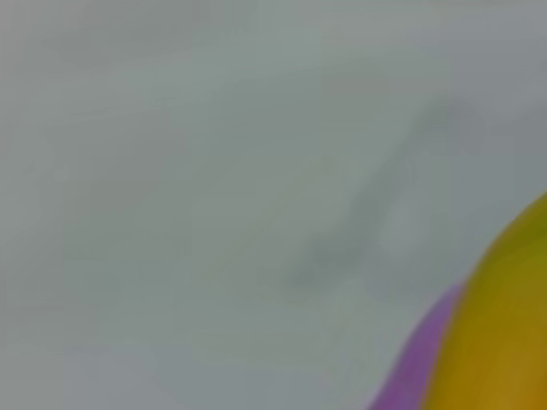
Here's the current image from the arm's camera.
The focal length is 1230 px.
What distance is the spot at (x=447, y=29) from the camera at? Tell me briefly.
From where the picture was taken, the spot at (x=447, y=29) is about 49.6 cm away.
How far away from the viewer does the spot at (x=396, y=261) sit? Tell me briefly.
In this image, the depth of the spot at (x=396, y=261) is roughly 44.1 cm.
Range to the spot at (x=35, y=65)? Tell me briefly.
The depth of the spot at (x=35, y=65) is 60.7 cm.
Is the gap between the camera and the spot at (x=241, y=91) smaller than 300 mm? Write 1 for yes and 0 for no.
0
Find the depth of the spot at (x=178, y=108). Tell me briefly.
The spot at (x=178, y=108) is at a depth of 54.1 cm.
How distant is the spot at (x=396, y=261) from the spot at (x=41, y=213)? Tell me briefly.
The real-world distance between the spot at (x=41, y=213) and the spot at (x=396, y=261) is approximately 17.7 cm.
